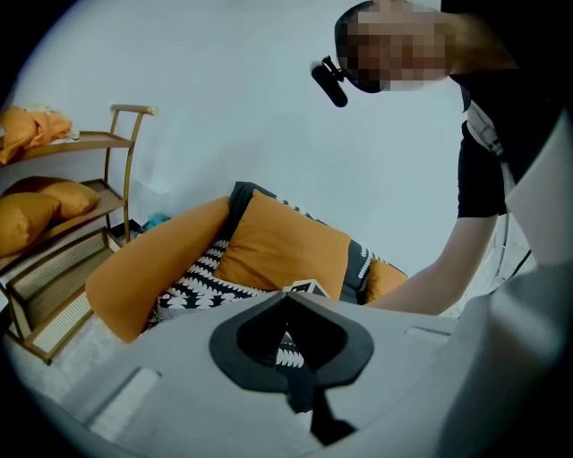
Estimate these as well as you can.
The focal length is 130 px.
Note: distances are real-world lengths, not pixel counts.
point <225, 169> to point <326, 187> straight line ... 0.533m
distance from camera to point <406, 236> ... 0.786m
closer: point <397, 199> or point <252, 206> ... point <252, 206>
